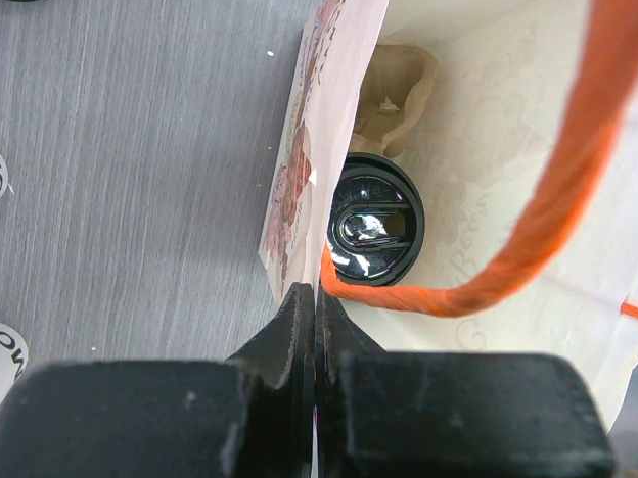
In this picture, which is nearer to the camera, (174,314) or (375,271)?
(375,271)

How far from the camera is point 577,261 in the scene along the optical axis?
16.5 cm

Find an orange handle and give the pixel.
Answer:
[526,241]

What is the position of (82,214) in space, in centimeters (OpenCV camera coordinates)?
(-19.9, -2.0, 33.7)

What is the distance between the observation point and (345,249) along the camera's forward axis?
0.232 m

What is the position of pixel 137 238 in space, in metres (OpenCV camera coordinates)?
(-0.158, 0.000, 0.350)

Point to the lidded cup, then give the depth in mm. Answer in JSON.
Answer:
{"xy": [374, 229], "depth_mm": 237}

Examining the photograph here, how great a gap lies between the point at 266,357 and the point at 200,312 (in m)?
0.313

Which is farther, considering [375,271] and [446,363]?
[375,271]

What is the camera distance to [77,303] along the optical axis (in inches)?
13.70

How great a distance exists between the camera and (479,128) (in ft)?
0.798

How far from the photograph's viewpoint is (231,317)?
0.382 m

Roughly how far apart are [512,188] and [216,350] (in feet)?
0.974

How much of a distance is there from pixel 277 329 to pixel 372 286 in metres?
0.141

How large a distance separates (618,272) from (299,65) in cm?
26.9

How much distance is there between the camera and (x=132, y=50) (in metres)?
0.325

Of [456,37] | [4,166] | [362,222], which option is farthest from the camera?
[4,166]

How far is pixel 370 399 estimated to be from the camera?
0.033 m

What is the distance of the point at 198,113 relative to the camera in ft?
1.132
